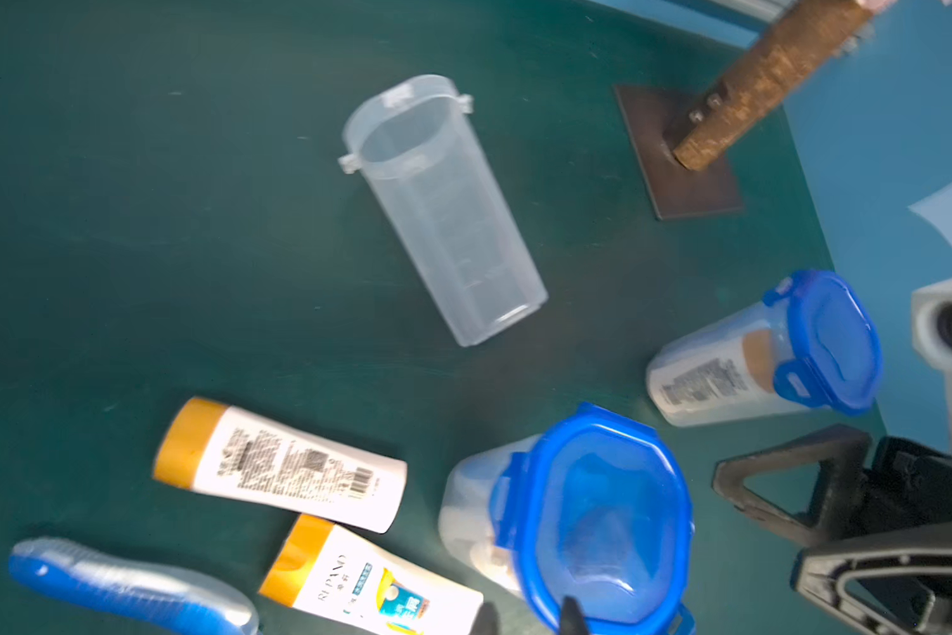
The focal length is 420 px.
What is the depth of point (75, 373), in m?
0.214
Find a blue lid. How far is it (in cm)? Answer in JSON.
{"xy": [833, 371], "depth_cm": 25.2}
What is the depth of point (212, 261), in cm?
24.8
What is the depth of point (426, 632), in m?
0.238
